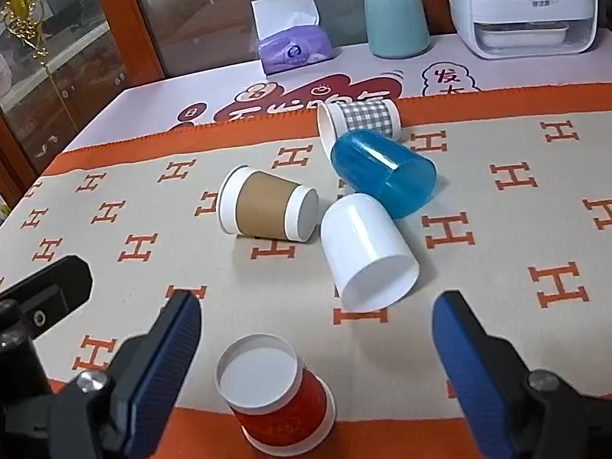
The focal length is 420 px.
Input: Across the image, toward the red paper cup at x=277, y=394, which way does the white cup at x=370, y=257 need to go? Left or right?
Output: left
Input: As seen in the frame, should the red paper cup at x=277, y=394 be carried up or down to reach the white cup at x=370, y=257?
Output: up
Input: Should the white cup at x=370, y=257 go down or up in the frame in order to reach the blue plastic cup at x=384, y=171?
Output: up
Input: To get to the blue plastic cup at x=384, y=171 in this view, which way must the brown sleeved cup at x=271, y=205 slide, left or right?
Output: right
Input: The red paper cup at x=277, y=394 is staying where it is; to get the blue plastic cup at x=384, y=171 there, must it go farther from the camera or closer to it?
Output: closer
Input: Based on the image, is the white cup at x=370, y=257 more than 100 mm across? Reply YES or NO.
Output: NO
